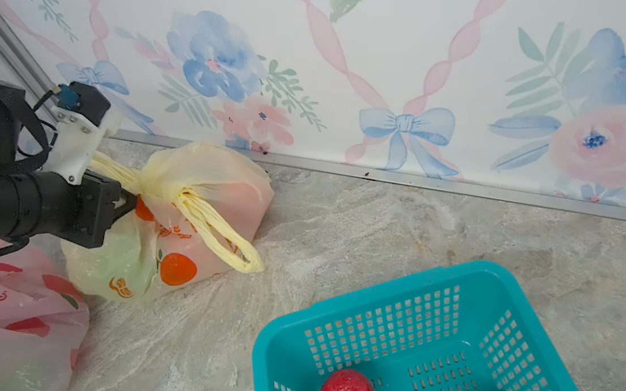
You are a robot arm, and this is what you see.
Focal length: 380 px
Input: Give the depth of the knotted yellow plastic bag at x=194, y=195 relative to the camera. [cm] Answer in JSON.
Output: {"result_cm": 49}
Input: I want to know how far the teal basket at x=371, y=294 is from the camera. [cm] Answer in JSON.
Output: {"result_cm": 38}
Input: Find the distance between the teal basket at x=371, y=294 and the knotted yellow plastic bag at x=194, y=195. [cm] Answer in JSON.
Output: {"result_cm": 25}
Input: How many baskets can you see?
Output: There is one basket.
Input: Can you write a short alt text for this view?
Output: A robot gripper holds a tied plastic bag near a basket on a grey marbled surface, with a floral-patterned wall behind.
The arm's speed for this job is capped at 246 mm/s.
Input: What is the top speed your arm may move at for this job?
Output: 246 mm/s
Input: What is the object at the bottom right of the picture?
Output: A teal plastic basket
